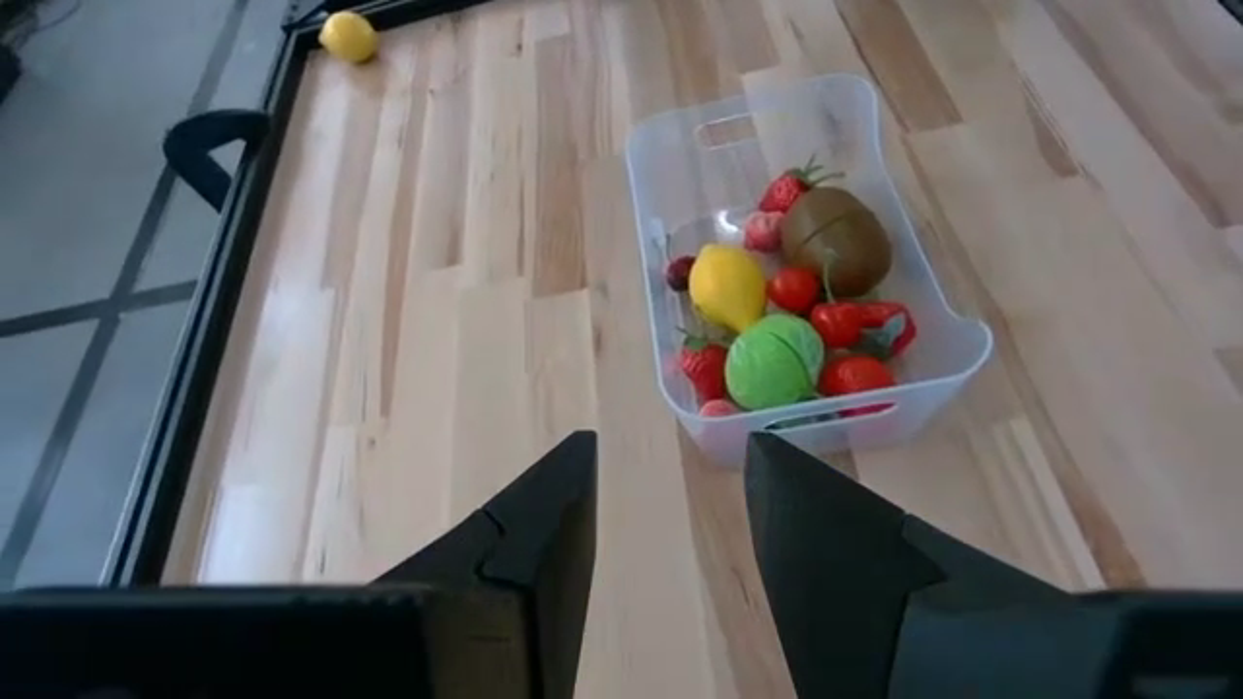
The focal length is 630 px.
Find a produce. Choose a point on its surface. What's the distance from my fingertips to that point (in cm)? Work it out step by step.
Where the fingertips would meet: pixel (684, 466), depth ≈ 11.0 cm
Produce: pixel (773, 360), depth ≈ 30.1 cm
Forward = object depth - fingertip depth = 30.1 - 11.0 = 19.1 cm
Right of the fingertips ≈ 6.0 cm
Down from the fingertips ≈ -1.7 cm
Distance = √(forward² + right² + down²) = √(19.1² + 6.0² + (-1.7)²) = 20.1 cm
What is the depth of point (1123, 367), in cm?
31.1
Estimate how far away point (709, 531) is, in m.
0.316
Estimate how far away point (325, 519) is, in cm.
36.5
